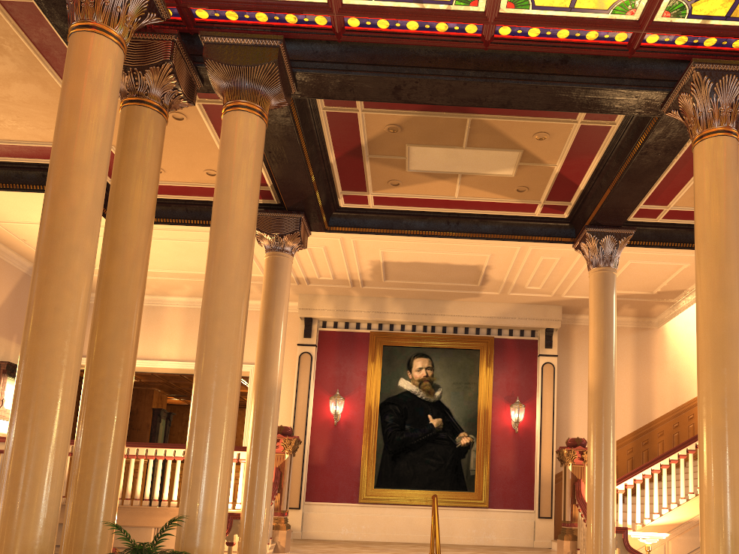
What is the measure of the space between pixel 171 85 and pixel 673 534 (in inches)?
326

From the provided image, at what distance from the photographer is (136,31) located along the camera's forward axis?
5783 millimetres

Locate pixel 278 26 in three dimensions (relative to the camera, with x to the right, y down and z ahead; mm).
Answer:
(-775, -2058, 6058)

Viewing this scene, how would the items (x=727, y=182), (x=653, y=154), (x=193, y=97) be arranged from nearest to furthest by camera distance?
(x=727, y=182) < (x=193, y=97) < (x=653, y=154)

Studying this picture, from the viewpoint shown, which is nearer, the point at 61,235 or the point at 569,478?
the point at 61,235

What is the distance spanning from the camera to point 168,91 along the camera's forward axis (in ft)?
19.3

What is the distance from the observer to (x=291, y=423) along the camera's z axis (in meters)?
12.7

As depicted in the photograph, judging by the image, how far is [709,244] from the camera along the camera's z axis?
5.16 meters

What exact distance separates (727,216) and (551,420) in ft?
26.4

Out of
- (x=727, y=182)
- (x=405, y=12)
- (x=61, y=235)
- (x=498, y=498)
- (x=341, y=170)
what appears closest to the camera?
(x=61, y=235)

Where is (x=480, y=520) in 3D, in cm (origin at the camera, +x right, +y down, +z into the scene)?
(219, 468, 1196)

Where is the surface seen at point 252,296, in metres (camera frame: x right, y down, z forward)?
(-2.36, 0.42, 13.68)

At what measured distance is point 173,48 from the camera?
227 inches

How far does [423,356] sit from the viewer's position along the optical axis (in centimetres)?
1314

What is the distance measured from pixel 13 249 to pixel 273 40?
8.39m

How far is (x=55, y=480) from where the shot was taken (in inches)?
160

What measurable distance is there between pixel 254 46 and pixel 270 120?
1168 millimetres

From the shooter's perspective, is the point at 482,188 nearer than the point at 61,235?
No

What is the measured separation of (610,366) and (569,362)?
535cm

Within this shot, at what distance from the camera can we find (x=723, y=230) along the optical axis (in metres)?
5.13

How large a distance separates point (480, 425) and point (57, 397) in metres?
9.61

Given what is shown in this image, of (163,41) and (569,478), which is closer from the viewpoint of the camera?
(163,41)

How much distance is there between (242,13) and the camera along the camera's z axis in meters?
5.97
